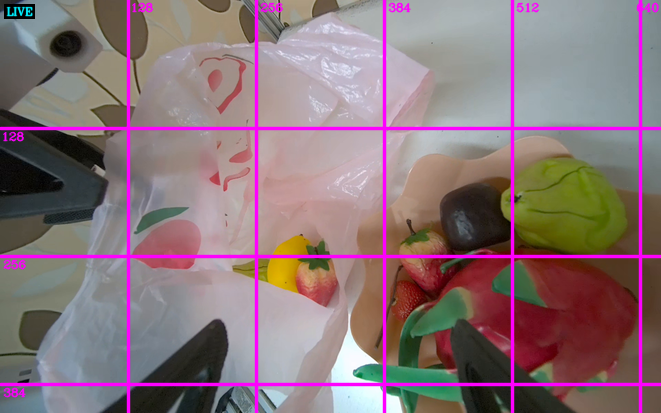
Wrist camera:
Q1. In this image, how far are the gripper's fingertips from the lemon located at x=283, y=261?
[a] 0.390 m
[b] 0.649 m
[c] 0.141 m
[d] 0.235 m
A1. d

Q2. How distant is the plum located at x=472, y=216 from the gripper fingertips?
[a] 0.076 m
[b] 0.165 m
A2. b

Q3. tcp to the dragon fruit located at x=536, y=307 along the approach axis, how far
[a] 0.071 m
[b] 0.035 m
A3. b

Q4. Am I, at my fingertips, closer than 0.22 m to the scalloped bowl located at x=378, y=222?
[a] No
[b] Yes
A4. b

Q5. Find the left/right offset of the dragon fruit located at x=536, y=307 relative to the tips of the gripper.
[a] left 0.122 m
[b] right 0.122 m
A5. b

